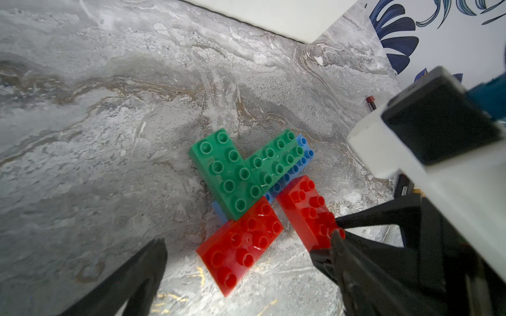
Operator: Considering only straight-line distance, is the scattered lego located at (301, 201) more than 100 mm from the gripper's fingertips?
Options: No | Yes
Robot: No
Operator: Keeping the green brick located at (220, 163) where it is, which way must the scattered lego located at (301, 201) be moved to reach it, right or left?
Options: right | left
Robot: left
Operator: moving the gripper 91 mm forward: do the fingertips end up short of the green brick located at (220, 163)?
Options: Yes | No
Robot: No
